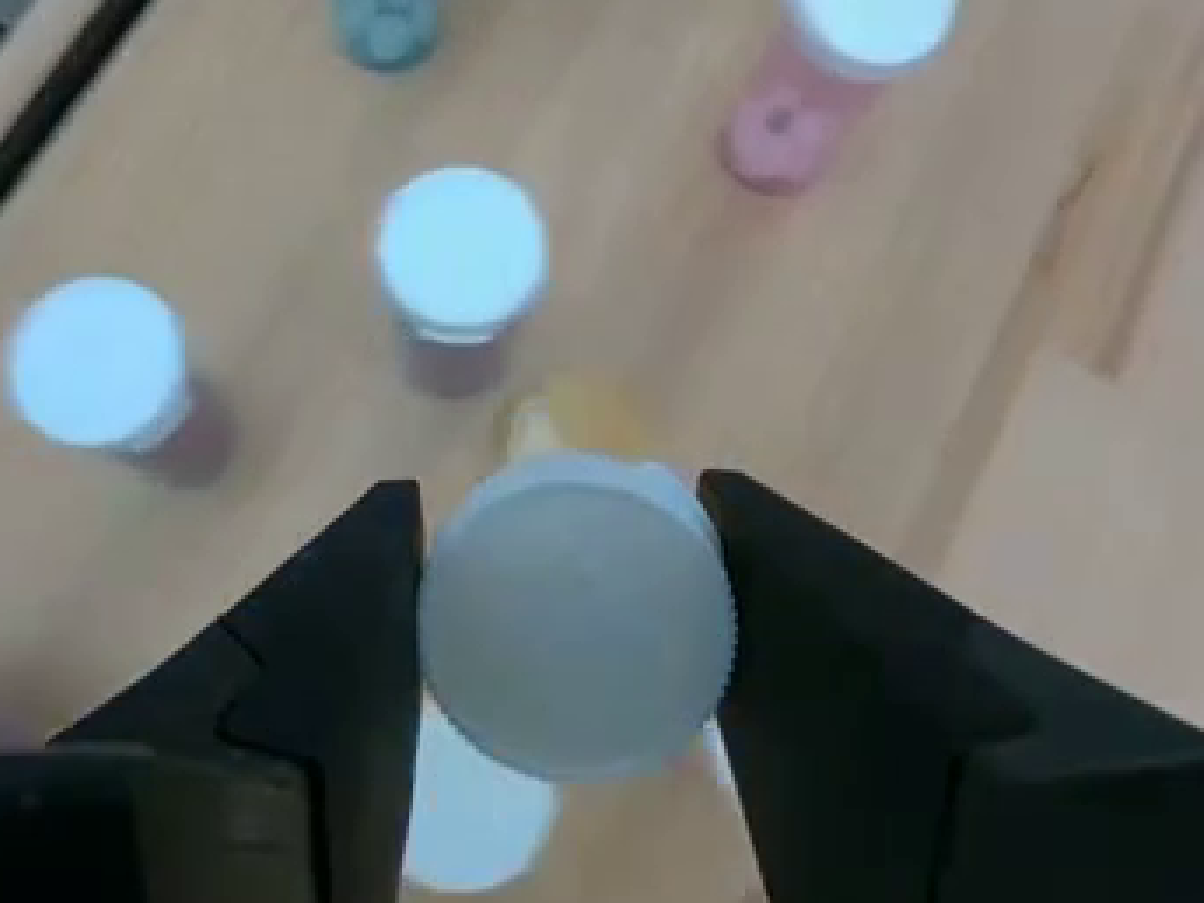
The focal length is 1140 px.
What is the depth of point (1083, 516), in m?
0.274
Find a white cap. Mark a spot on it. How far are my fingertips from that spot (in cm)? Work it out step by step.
Where the fingertips would meet: pixel (553, 531), depth: about 11.0 cm
White cap: pixel (575, 621), depth: about 9.0 cm
Forward = object depth - fingertip depth = 9.0 - 11.0 = -2.0 cm
Right of the fingertips: about 0.0 cm
Down from the fingertips: about 0.4 cm
Distance = sqrt(forward^2 + right^2 + down^2) = sqrt((-2.0)^2 + 0.0^2 + 0.4^2) = 2.0 cm
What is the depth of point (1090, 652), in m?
0.266
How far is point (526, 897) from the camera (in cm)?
20.6
